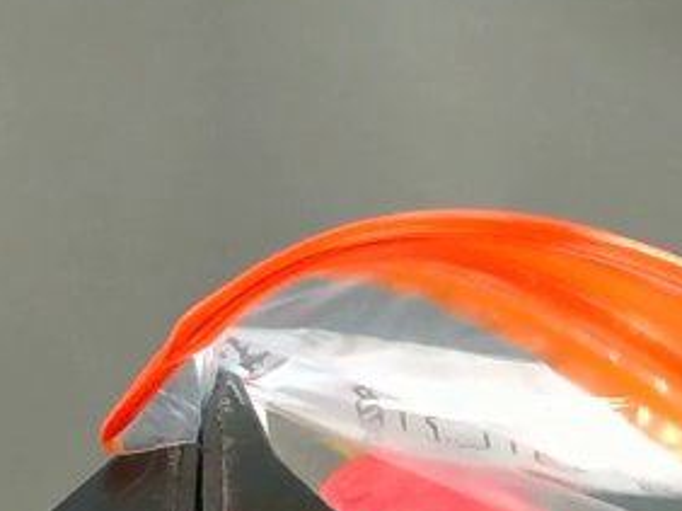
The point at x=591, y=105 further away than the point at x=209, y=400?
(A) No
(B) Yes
(B)

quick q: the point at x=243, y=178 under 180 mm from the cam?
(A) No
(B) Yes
(A)

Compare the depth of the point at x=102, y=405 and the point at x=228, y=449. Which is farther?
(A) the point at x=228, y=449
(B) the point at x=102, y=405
(B)

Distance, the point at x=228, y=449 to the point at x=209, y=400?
22 mm

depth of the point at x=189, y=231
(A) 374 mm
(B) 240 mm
(A)

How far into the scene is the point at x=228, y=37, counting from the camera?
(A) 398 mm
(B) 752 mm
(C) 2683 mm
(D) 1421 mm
(A)

